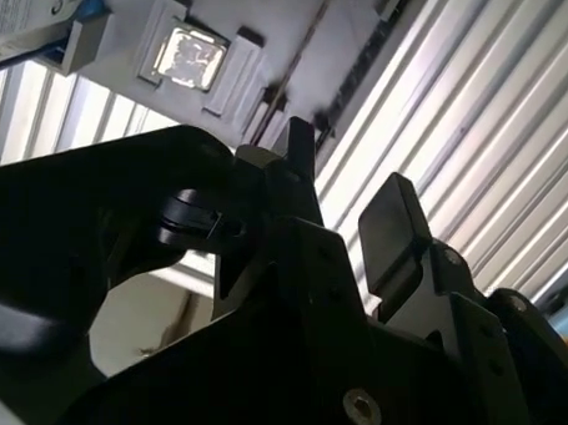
Depth-wise, the spot at pixel (146, 385) or the spot at pixel (534, 117): which comes first?
spot at pixel (146, 385)

closest to cam between the spot at pixel (312, 203) and the chip at (184, 56)?
spot at pixel (312, 203)

Which is at less depth: the ram at (310, 31) or the spot at pixel (207, 277)?
ram at (310, 31)

Find the depth of the spot at pixel (507, 325). [cm] Just the number.
10.4

The spot at pixel (131, 69) — depth, in cm? Just the number.
30.3

